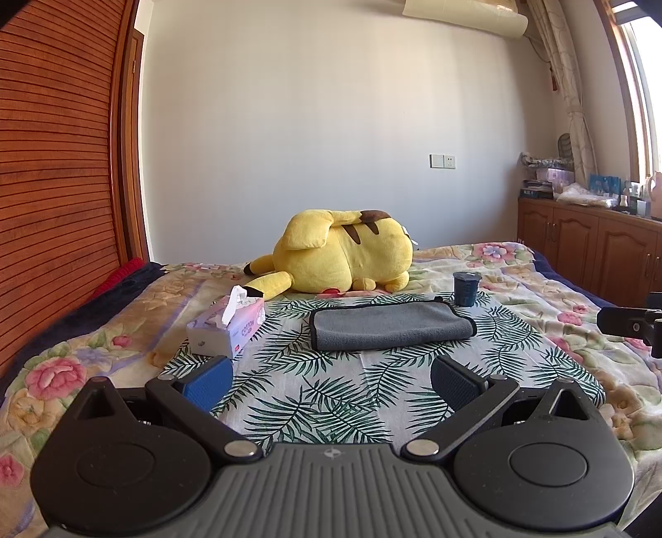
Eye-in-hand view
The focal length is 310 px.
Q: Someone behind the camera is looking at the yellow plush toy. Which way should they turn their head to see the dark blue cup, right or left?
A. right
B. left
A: A. right
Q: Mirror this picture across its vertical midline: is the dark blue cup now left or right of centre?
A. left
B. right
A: A. left
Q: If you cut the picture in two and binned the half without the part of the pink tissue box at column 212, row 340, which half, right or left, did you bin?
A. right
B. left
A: A. right
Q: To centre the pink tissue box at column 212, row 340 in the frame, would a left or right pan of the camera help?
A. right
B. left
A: B. left
